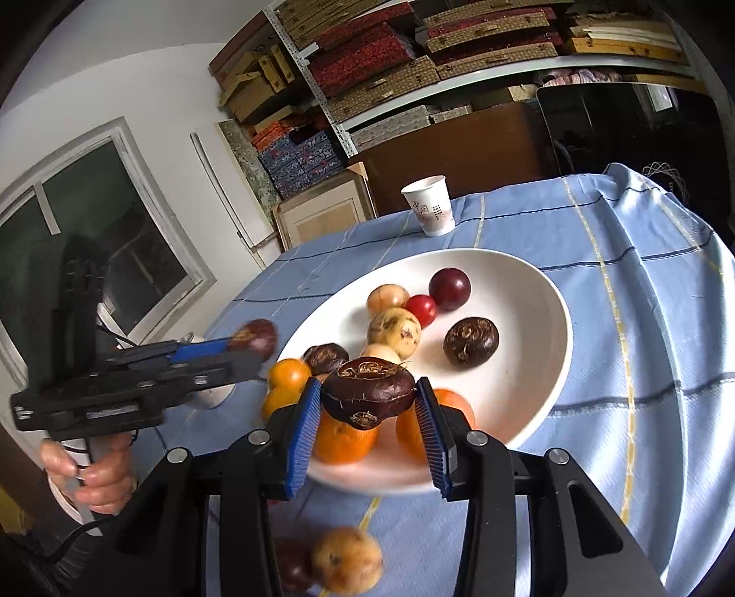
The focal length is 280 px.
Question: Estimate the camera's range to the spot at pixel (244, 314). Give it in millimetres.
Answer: It's 527 mm away.

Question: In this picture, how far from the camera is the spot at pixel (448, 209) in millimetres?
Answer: Approximately 406 mm.

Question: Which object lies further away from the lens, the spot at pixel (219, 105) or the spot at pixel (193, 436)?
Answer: The spot at pixel (219, 105), by depth.

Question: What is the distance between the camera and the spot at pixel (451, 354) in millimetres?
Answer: Depth: 200 mm.

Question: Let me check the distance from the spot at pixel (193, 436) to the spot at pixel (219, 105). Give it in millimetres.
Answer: Around 1903 mm, point to point.

